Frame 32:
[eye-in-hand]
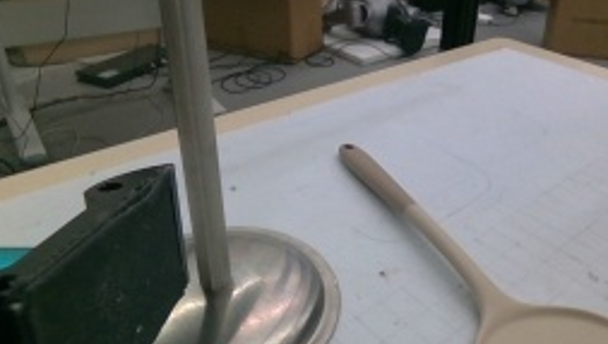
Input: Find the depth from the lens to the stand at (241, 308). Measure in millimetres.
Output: 318 mm
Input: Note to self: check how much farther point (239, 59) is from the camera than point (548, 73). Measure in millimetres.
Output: 1909 mm
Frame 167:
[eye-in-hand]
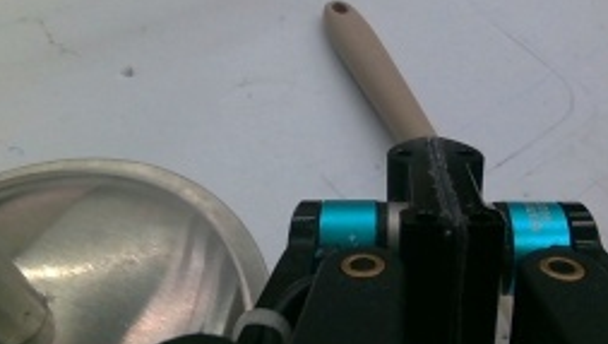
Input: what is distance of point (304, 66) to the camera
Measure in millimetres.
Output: 263 mm
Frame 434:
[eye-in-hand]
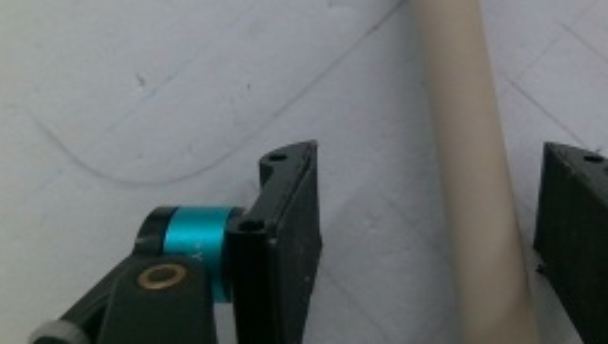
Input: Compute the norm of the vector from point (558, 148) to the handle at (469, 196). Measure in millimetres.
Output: 19 mm
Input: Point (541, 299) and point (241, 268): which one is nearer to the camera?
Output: point (241, 268)
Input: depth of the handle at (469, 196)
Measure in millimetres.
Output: 97 mm
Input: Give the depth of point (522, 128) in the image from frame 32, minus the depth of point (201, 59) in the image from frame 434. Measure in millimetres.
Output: 405 mm
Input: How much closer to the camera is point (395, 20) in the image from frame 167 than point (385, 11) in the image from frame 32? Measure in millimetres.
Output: 2398 mm
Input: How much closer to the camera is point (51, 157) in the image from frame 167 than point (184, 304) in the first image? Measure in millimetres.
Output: 95 mm
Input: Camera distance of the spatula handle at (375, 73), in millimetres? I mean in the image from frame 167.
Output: 240 mm
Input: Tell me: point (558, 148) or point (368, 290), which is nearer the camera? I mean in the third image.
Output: point (558, 148)
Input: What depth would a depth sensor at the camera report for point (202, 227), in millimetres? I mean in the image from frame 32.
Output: 295 mm
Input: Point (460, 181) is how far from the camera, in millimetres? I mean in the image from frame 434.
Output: 103 mm
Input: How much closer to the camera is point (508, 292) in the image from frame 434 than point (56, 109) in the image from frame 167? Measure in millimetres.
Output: 162 mm
